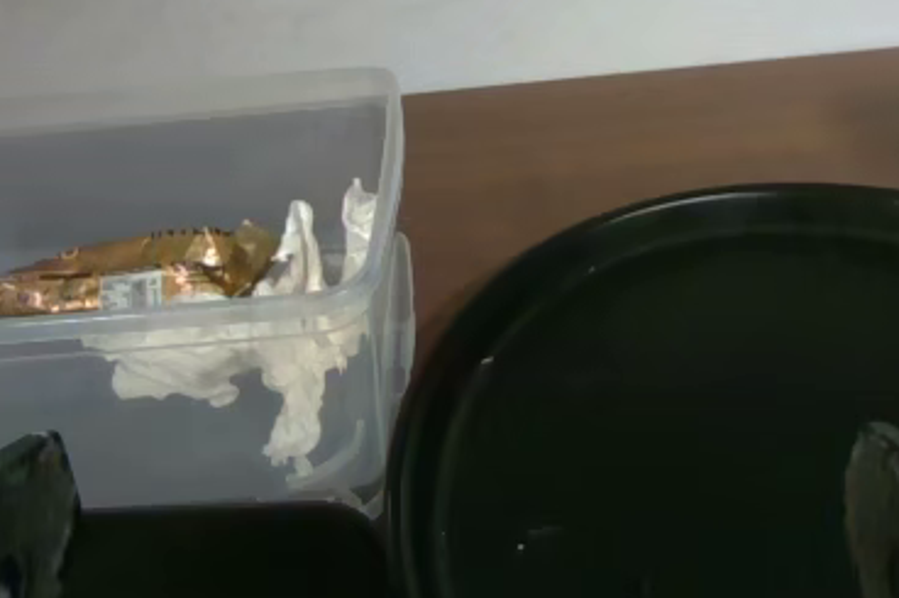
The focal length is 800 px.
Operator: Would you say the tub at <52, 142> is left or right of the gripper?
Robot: Left.
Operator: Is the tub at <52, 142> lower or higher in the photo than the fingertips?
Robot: Higher.
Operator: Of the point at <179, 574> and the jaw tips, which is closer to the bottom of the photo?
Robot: The point at <179, 574>.
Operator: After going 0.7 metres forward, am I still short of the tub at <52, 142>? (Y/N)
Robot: N.
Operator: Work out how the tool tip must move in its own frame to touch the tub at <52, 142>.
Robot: Left: 0.213 metres, down: 0.084 metres, forward: 0.303 metres.
